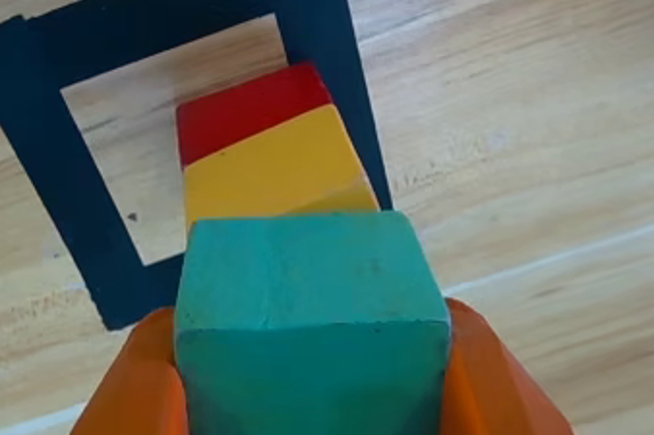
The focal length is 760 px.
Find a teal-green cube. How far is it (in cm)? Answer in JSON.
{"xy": [312, 329], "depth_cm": 11.7}
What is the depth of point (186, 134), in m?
0.198
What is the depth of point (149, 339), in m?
0.128
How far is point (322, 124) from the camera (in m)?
0.174
